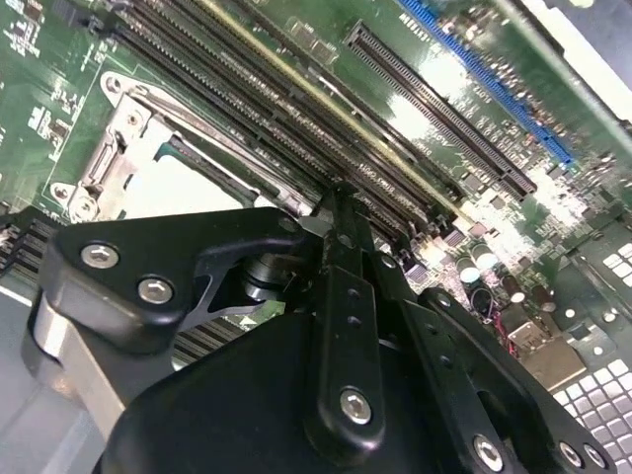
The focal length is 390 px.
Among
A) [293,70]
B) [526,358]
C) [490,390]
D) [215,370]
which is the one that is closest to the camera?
[215,370]

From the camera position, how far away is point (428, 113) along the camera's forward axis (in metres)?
0.143

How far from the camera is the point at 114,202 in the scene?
16.3 centimetres

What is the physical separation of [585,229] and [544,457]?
124 mm

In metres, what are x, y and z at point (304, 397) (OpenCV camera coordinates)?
(-0.002, 0.029, 0.068)

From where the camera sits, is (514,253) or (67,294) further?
(514,253)

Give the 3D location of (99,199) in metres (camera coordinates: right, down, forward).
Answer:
(-0.091, -0.014, 0.163)

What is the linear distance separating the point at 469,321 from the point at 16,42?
0.182 meters

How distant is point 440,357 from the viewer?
8.5 cm

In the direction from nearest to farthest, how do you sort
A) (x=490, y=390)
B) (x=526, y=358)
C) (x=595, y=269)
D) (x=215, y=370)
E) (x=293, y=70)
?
(x=215, y=370) → (x=490, y=390) → (x=293, y=70) → (x=595, y=269) → (x=526, y=358)

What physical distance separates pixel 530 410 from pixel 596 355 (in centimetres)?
10.0

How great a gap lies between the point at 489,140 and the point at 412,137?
0.028 meters

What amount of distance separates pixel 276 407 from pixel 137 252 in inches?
1.61

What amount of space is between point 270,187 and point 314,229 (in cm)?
4.1

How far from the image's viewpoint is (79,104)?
15.0cm

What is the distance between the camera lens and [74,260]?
0.069 metres

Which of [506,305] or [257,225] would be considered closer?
[257,225]

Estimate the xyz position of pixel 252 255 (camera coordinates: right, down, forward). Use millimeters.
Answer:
(-17, 6, 107)

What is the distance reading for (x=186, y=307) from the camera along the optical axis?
73 millimetres

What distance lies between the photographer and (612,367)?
0.152m

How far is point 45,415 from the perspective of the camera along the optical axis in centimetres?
16.7

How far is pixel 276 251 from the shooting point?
110mm

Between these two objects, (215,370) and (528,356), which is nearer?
(215,370)
